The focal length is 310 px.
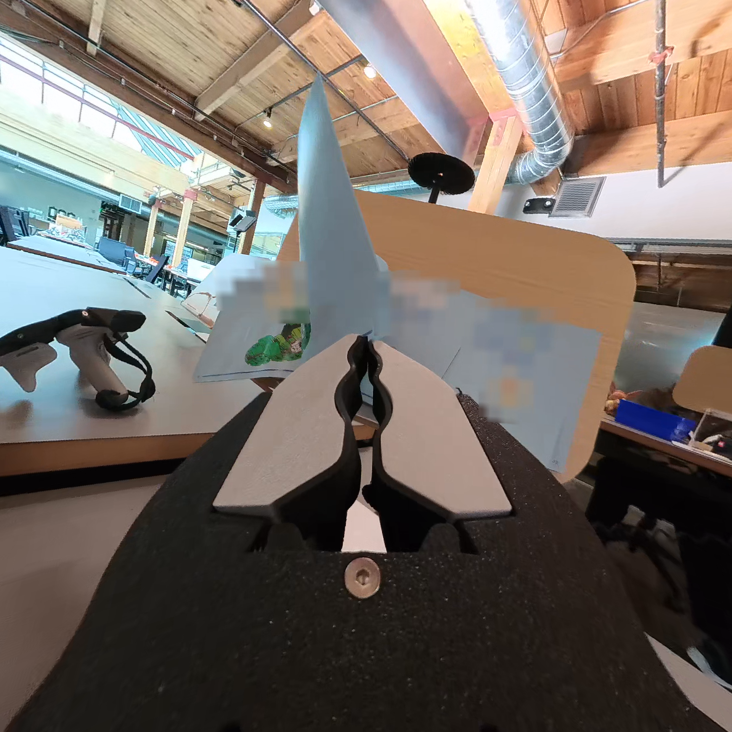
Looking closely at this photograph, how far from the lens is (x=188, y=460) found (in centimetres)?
7.3

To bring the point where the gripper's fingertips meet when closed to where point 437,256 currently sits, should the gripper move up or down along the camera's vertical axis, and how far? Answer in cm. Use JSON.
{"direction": "up", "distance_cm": 9.8}

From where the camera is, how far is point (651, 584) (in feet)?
5.501

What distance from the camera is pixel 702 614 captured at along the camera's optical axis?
1230 mm

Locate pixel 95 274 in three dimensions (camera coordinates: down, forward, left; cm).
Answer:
(-48.6, 163.5, 144.2)

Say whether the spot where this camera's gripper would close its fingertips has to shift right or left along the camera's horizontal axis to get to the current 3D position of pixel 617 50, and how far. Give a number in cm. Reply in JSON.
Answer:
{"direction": "right", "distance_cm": 169.8}

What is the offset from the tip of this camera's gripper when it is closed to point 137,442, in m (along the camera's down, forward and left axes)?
(0.094, 0.191, 0.249)

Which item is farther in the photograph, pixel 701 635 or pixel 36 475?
pixel 701 635

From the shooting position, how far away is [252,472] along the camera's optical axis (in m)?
0.070

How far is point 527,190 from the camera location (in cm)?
360.0

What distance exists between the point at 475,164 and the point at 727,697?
3.699 meters

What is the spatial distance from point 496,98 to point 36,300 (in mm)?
3148

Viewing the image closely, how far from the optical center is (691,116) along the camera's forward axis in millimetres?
2674

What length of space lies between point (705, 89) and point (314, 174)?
4125 mm

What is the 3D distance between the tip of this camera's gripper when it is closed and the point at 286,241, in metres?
0.255

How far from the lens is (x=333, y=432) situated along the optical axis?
8.1 centimetres

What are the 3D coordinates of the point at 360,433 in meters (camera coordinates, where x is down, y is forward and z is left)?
(0.128, 0.581, 0.011)

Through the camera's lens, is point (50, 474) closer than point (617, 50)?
Yes

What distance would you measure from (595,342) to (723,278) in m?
3.969

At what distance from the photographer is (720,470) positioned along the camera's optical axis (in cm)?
99.4

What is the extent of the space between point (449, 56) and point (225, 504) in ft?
10.066

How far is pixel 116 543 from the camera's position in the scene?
0.854 feet

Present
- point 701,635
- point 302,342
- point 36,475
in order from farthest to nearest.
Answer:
point 701,635
point 36,475
point 302,342

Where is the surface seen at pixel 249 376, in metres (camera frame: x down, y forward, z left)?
(0.010, 0.285, 0.108)

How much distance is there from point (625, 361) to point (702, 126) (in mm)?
2071

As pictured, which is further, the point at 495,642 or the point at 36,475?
the point at 36,475

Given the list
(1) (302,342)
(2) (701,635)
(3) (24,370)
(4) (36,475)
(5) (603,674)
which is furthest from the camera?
(2) (701,635)
